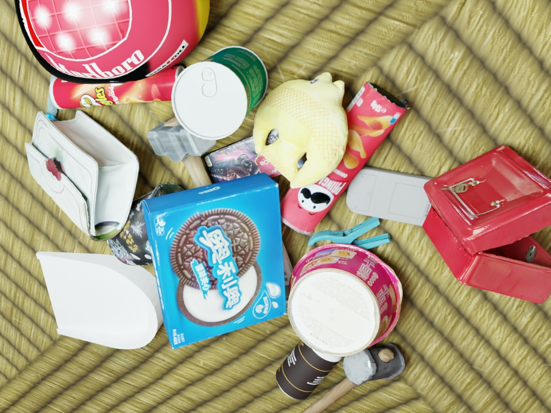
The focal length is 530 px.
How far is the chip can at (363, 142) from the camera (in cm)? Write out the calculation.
Opposite edges: (389, 92), (288, 226)
Real size parallel to the image plane ≈ 24.3 cm
Apparent size = √((389 − 288)² + (226 − 92)²) = 168 px
Depth = focal length × real size / apparent size = 530 × 24.3 / 168 = 76.7 cm
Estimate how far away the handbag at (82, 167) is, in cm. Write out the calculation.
Opposite edges: (35, 119), (129, 213)
Real size parallel to the image plane ≈ 20.9 cm
Apparent size = √((129 − 35)² + (213 − 119)²) = 133 px
Depth = focal length × real size / apparent size = 530 × 20.9 / 133 = 83.3 cm
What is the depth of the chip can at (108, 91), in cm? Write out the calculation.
Opposite edges: (49, 95), (174, 83)
Real size parallel to the image plane ≈ 19.6 cm
Apparent size = √((174 − 49)² + (95 − 83)²) = 126 px
Depth = focal length × real size / apparent size = 530 × 19.6 / 126 = 82.4 cm
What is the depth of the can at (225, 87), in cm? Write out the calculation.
Opposite edges: (176, 118), (266, 69)
Real size parallel to the image plane ≈ 14.2 cm
Apparent size = √((266 − 176)² + (118 − 69)²) = 102 px
Depth = focal length × real size / apparent size = 530 × 14.2 / 102 = 73.8 cm
